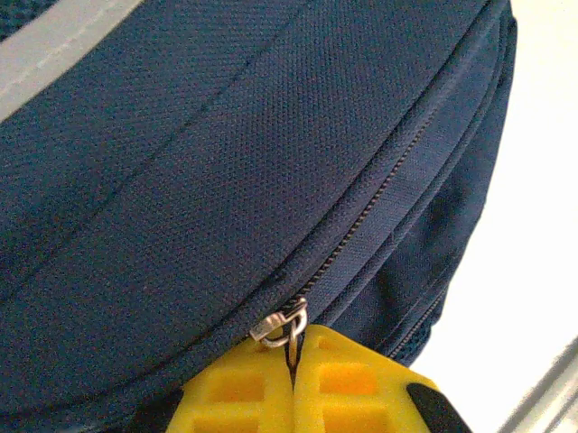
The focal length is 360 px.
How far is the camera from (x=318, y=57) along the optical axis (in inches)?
3.18

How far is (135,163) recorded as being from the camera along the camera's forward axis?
7.4 centimetres

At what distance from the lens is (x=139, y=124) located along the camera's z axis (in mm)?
75

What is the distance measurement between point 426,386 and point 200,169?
0.199 feet

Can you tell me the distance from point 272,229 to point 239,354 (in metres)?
0.027

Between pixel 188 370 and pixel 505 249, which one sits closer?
pixel 188 370

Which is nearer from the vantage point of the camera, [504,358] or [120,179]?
[120,179]

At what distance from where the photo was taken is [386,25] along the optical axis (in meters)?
0.083

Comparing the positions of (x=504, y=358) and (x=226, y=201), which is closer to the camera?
(x=226, y=201)

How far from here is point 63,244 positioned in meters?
0.073

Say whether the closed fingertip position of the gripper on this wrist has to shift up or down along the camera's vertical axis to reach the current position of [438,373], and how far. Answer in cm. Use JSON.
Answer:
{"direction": "down", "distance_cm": 7.3}

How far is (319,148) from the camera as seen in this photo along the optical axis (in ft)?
0.255

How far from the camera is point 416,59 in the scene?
81 millimetres

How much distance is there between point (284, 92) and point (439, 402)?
67 millimetres

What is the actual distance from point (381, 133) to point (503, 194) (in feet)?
0.740

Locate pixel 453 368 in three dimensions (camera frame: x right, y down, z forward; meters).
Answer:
(0.113, 0.106, 0.243)

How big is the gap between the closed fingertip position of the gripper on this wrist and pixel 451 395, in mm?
206

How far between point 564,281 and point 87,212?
0.343 m

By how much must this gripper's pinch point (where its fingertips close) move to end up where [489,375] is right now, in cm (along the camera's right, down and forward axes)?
(14.4, 8.3, 16.2)

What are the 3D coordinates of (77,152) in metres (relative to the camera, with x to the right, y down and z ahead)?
(-0.044, -0.013, 0.074)

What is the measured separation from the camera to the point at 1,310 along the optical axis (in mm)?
71

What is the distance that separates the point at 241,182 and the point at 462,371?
0.802 feet

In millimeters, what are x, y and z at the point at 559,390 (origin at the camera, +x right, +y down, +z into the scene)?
(216, 141, 282)

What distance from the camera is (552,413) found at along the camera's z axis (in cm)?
27.6

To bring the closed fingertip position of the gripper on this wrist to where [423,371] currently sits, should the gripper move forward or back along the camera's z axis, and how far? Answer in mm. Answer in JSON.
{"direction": "forward", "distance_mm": 139}
